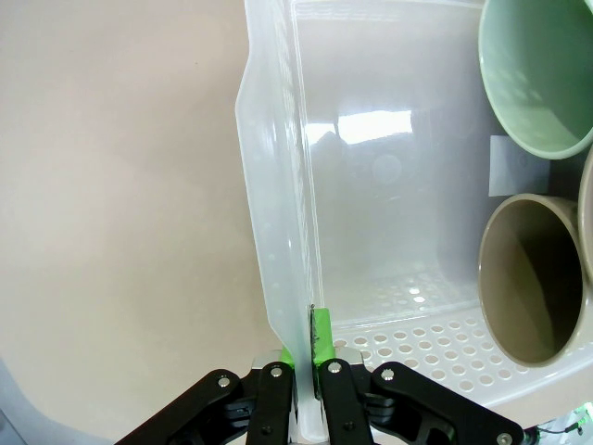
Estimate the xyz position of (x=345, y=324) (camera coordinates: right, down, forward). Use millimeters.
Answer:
(31, 62, 210)

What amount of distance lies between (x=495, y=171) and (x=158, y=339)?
10.66 inches

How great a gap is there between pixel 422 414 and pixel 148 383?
0.271 m

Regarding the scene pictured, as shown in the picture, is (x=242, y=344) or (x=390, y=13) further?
(x=242, y=344)

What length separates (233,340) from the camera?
9.40 inches

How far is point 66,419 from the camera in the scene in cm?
32.9

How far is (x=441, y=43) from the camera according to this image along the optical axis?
0.494 ft

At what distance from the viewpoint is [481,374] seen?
0.143 meters

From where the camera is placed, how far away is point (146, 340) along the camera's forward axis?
0.249m

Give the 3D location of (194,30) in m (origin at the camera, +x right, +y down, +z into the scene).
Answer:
(-0.059, -0.115, 0.166)

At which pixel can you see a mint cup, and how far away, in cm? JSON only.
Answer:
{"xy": [537, 75], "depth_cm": 13.1}

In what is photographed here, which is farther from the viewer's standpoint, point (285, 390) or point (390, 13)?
point (390, 13)

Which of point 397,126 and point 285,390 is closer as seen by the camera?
point 285,390

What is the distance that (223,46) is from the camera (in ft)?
0.556

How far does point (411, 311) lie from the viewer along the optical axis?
0.204m

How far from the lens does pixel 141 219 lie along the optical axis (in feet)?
0.693

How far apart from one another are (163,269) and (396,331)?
16.1cm

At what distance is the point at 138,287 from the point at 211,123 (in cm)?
13.5
